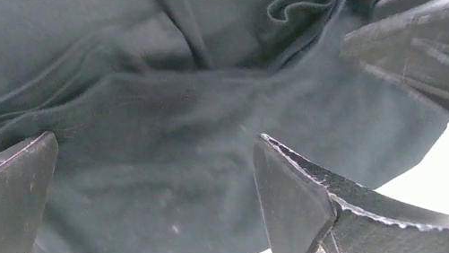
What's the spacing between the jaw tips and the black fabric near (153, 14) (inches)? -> About 3.0 in
